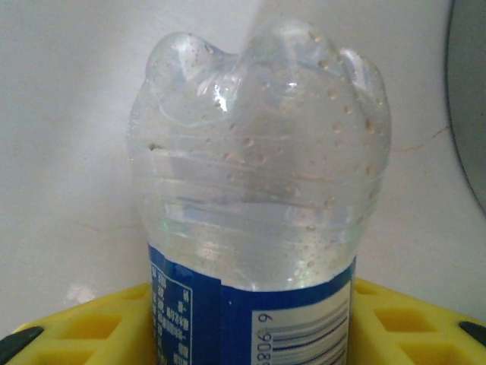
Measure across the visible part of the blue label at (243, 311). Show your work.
True size ≈ 4.5 cm
Endpoints: (152, 305), (349, 320)
Size in pixels = √((349 − 152)² + (320 − 305)²) = 198 px
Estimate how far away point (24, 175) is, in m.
0.10
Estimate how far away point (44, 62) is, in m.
0.10
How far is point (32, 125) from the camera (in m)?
0.10
